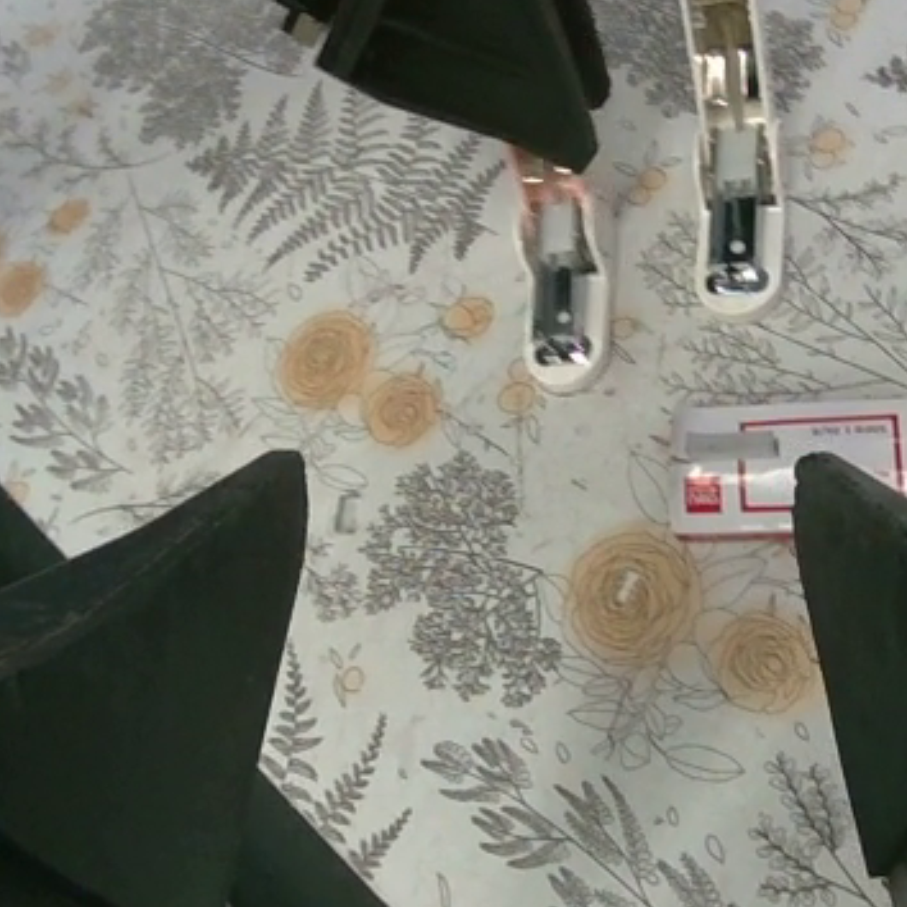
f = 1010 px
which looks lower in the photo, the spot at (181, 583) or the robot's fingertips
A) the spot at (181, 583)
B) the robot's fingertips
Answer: A
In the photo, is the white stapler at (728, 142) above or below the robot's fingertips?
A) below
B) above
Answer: B
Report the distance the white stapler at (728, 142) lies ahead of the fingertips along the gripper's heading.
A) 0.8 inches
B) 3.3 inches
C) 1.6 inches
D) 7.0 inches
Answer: D
